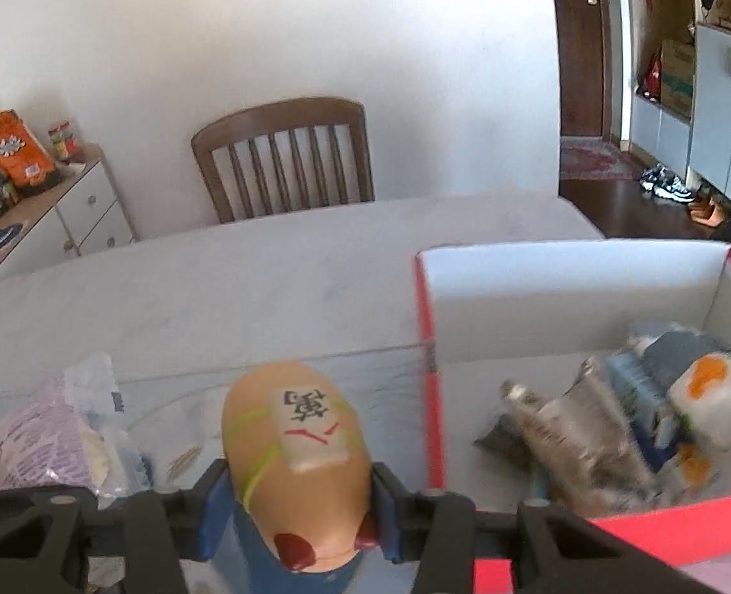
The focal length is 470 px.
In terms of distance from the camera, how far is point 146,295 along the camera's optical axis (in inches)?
21.70

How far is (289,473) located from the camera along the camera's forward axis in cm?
11.2

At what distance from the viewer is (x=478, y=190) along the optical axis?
134.6 centimetres

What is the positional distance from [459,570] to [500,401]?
310 mm

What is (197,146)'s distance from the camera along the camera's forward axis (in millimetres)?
1134

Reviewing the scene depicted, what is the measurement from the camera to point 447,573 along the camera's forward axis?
61 mm

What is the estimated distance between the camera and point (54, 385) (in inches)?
6.54

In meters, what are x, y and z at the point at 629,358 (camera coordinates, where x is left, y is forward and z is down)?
(-0.209, 0.329, 0.041)

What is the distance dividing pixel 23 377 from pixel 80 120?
0.968 meters

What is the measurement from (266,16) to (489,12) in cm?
56.0

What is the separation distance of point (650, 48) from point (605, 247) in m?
2.815

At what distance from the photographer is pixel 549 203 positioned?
0.609 m

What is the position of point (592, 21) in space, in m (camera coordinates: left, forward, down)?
(-1.468, 2.376, -1.761)

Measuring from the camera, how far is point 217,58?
3.512 feet

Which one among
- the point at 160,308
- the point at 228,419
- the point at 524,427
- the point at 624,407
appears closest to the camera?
the point at 228,419

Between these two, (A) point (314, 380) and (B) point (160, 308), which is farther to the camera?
(B) point (160, 308)

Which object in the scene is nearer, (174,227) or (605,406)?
(605,406)
